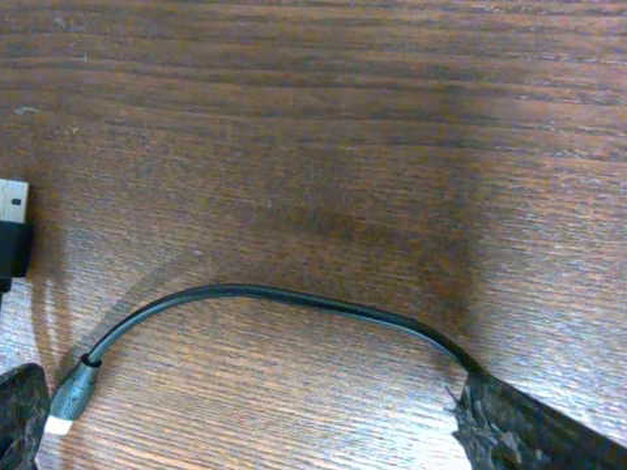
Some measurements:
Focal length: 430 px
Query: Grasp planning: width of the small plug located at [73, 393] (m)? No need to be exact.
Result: Approximately 0.01 m
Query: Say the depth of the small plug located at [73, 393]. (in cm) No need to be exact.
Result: Approximately 13 cm
